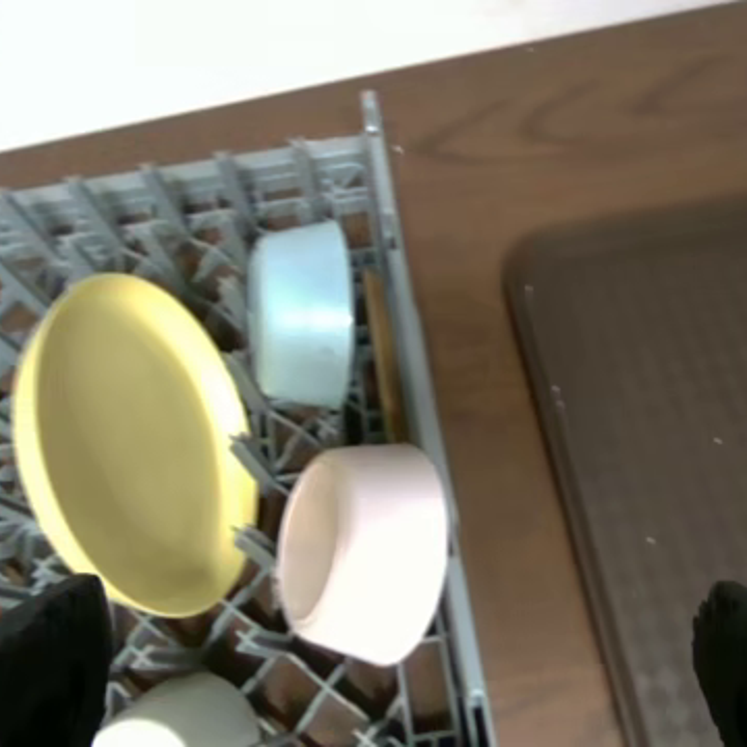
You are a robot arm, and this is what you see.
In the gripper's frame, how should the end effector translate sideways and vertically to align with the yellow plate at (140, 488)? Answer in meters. 0.145 m left, then 0.145 m down
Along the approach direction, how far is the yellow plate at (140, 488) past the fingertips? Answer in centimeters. 23.1 cm
